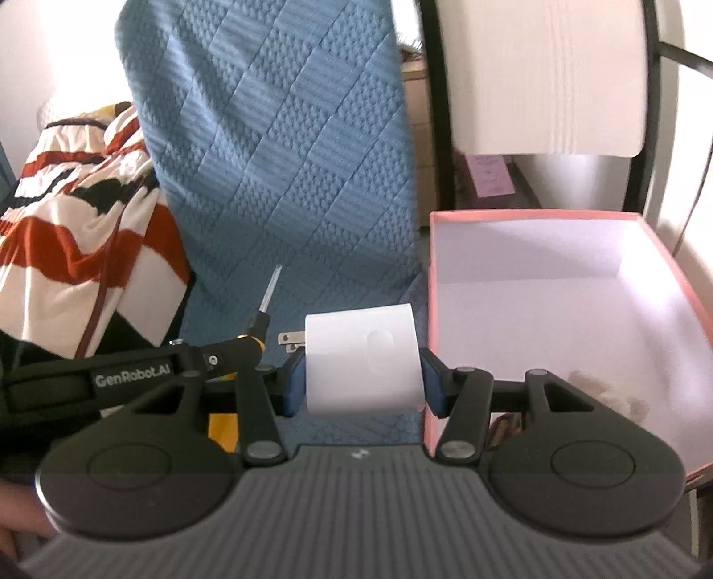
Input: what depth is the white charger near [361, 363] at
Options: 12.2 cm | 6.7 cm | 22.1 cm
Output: 12.2 cm
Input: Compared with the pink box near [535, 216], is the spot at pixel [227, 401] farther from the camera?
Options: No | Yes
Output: No
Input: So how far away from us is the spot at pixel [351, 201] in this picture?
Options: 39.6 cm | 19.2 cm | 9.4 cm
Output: 39.6 cm
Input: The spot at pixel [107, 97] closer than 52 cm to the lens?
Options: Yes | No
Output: No
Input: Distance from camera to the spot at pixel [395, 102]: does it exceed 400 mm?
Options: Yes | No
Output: No
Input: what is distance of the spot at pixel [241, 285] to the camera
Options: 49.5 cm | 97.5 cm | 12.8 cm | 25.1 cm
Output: 49.5 cm
